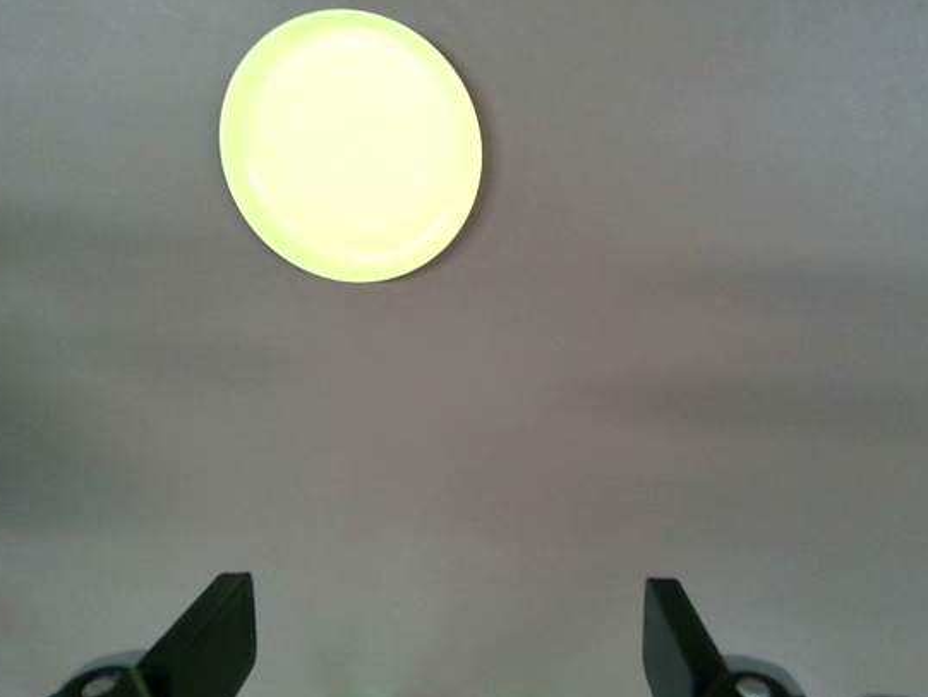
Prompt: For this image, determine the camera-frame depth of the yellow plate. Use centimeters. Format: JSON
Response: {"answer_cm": 47.1}

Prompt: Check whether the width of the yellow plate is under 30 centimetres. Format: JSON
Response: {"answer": true}

